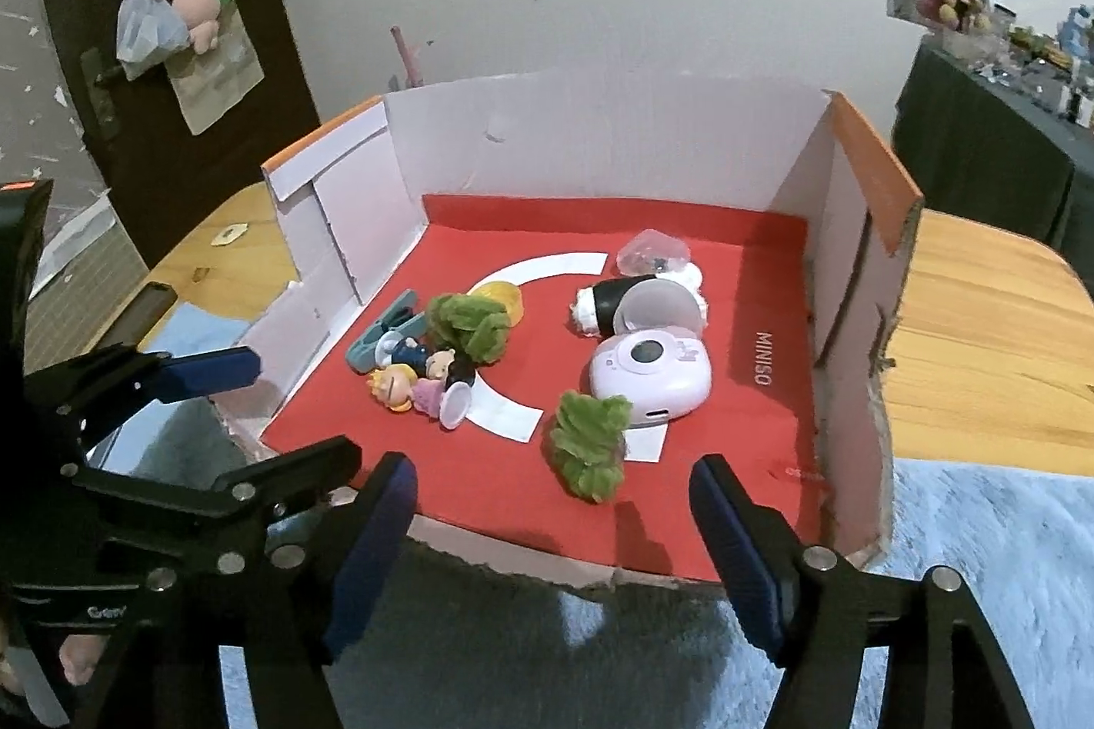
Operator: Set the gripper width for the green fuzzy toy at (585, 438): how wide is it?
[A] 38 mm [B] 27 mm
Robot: [B]
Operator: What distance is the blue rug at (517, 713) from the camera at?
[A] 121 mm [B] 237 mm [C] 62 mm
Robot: [A]
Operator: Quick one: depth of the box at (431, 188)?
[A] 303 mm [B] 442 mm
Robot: [A]
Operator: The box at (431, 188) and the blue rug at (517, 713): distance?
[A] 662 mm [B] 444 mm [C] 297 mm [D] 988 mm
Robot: [C]
